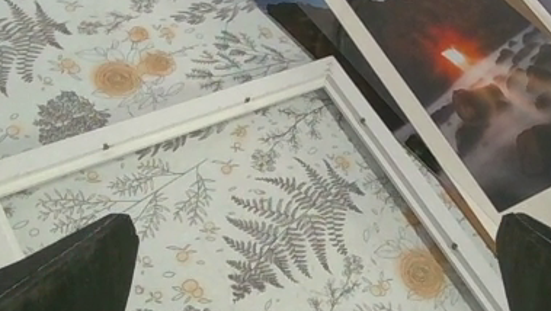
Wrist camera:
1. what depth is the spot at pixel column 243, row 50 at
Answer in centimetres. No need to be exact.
62 centimetres
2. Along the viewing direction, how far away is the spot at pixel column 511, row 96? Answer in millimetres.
674 millimetres
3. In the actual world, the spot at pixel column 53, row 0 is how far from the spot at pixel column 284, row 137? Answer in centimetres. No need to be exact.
25 centimetres
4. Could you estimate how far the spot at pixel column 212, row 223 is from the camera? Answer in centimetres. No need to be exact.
51 centimetres
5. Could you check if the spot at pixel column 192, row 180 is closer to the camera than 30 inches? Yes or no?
Yes
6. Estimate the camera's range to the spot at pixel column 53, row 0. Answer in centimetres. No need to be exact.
59 centimetres
